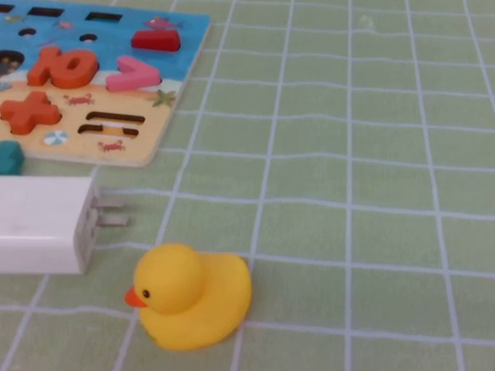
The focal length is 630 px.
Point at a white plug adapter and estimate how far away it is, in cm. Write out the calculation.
Pixel: (30, 224)
Edge pixels: (47, 176), (47, 274)
Apparent span = 274 − 176 = 98 px
True span ≈ 5.0 cm
Distance = focal length × true span / apparent span = 630 × 5.0 / 98 = 32.1 cm
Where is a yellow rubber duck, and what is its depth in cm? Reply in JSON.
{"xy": [187, 296], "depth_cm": 26.5}
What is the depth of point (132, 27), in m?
0.479
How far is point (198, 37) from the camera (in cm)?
47.5
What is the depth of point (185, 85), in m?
0.434
